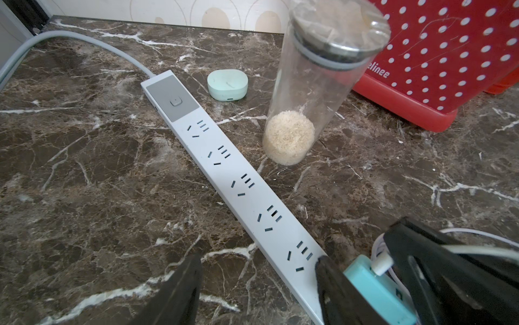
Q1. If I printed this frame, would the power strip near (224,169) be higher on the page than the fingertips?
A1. Yes.

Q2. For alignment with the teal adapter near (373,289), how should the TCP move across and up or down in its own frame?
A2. The gripper should go 8.0 cm right and 4.3 cm down.

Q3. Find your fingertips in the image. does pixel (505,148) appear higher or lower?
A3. In the image, pixel (505,148) appears higher than the fingertips.

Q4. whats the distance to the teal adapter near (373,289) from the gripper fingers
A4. It measures 9.2 cm.

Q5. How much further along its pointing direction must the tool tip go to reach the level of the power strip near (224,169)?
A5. About 11.0 cm along the axis.

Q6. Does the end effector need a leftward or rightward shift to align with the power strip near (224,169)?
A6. The answer is left.

